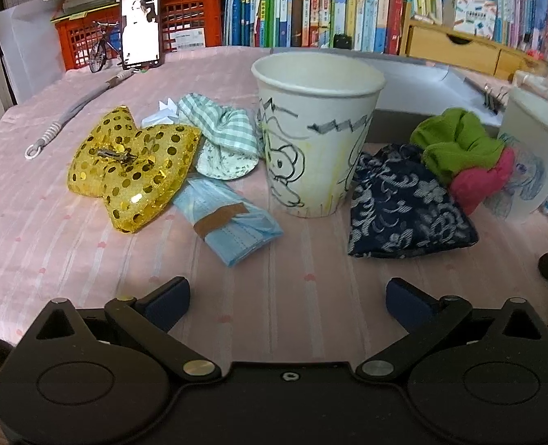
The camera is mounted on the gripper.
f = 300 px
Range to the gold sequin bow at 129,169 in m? ~0.180 metres
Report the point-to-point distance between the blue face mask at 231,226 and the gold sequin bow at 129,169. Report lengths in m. ~0.079 metres
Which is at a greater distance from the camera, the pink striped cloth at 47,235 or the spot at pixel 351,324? the pink striped cloth at 47,235
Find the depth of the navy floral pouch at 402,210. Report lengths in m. ~0.162 metres
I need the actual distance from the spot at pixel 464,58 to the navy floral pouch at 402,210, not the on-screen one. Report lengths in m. ~0.603 metres
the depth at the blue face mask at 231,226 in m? ~0.171 metres
